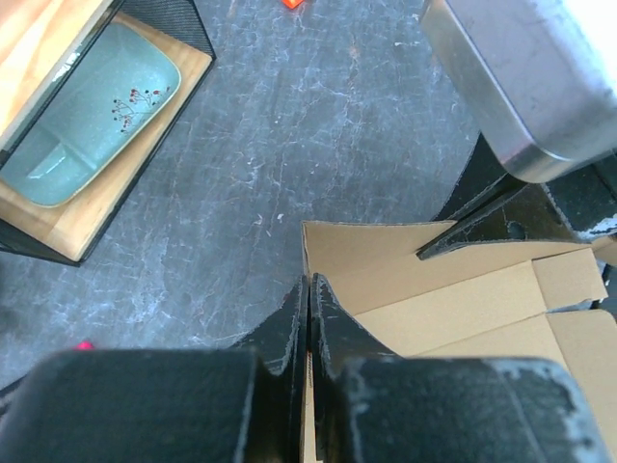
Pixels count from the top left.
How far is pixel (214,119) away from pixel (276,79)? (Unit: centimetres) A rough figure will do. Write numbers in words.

Nine centimetres.

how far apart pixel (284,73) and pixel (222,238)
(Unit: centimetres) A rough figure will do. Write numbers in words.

Twenty-two centimetres.

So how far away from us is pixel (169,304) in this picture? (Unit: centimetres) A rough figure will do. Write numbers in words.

Forty-one centimetres.

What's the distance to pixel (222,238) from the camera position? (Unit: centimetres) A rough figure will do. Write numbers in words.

Forty-three centimetres.

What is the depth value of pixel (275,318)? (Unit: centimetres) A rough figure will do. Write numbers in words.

Ten centimetres.

